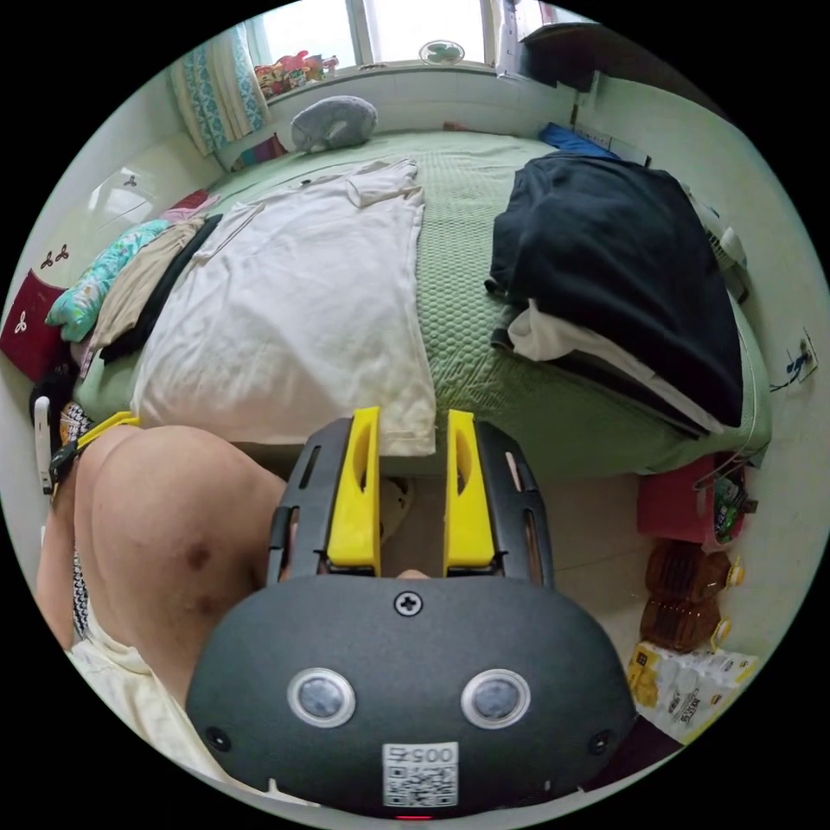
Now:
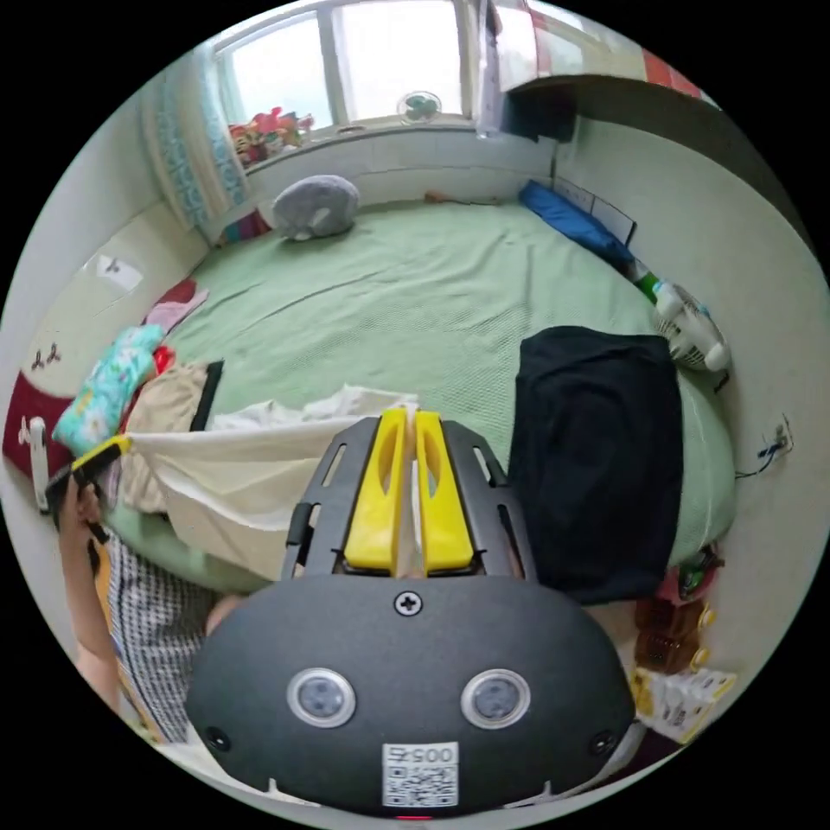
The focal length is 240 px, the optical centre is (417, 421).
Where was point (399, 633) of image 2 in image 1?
on the gripper
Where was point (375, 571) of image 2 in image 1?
on the gripper
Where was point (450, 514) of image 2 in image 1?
moved
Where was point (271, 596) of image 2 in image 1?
on the gripper
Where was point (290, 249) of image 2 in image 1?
[305, 158]
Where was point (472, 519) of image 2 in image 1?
moved
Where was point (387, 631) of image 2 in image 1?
on the gripper
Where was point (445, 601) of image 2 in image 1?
on the gripper
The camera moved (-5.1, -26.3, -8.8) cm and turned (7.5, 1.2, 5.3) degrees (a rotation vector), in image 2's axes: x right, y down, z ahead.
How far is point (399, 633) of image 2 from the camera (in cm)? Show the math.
Same point in image 1: it moves with the camera, so can't triangulate
Depth ≈ 3.9 cm
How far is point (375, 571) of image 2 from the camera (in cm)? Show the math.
Same point in image 1: it moves with the camera, so can't triangulate
Depth ≈ 5.9 cm
